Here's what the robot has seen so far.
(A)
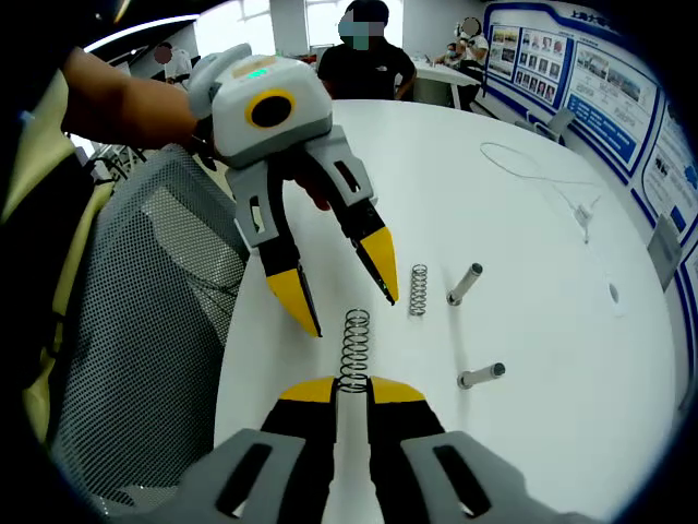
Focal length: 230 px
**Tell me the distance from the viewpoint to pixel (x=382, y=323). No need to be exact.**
Roughly 21 centimetres from the viewpoint.

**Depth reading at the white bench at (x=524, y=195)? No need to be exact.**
Depth: 32 centimetres.

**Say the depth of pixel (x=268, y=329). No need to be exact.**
21 centimetres.

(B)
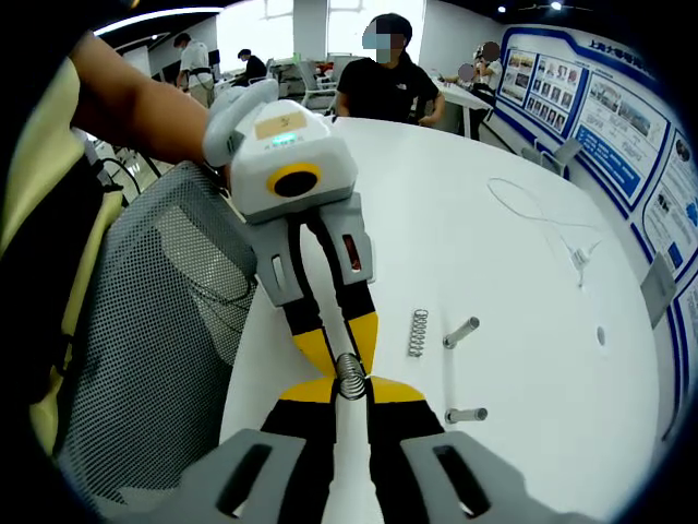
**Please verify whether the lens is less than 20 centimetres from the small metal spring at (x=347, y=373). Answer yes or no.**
Yes.

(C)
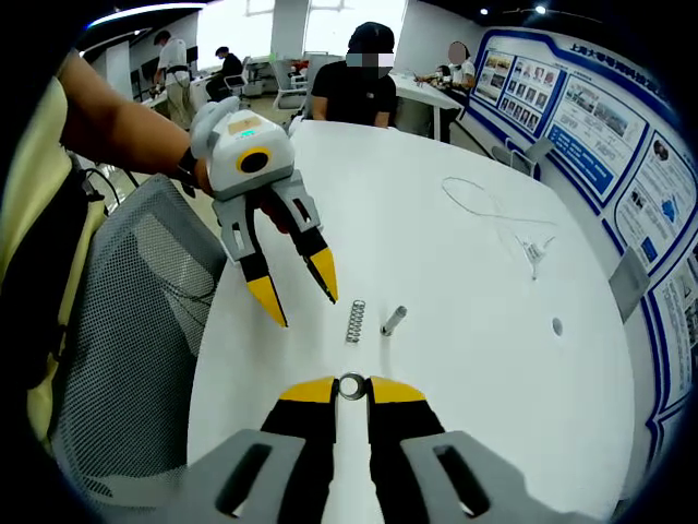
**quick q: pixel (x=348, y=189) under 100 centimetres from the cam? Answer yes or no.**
Yes.

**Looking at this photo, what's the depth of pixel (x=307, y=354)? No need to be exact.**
Pixel (x=307, y=354) sits about 25 centimetres away.

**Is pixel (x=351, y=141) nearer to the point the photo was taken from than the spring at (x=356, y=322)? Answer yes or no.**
No.

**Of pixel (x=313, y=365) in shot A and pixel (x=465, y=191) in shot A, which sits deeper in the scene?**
I think pixel (x=465, y=191) in shot A.

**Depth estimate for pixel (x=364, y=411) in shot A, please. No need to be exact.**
Close to 17 centimetres.

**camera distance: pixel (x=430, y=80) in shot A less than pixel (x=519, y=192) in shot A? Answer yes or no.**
No.

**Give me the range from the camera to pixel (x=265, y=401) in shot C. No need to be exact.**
I'd estimate 21 centimetres.

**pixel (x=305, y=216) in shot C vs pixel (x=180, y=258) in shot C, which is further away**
Pixel (x=180, y=258) in shot C sits farther back.

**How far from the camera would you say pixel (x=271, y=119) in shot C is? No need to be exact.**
Its depth is about 249 centimetres.

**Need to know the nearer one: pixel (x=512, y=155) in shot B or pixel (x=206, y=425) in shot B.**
Pixel (x=206, y=425) in shot B, by the look of it.

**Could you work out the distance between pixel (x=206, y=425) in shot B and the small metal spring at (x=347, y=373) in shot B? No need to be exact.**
approx 20 centimetres

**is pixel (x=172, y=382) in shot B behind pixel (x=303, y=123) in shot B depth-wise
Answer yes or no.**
Yes.

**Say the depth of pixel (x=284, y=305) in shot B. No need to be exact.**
About 15 centimetres.

